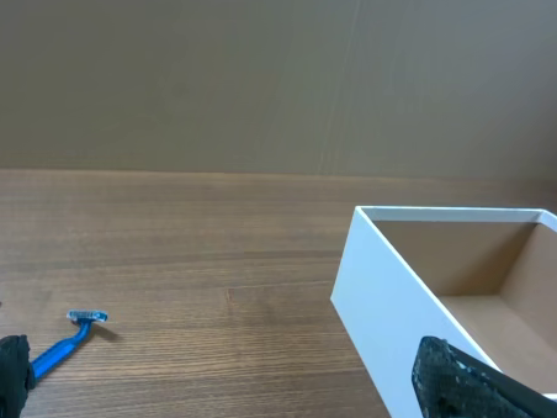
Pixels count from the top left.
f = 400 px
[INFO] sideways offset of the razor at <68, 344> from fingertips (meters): 0.121 to the left
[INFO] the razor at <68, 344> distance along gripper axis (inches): 6.4
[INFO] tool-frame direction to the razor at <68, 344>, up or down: down
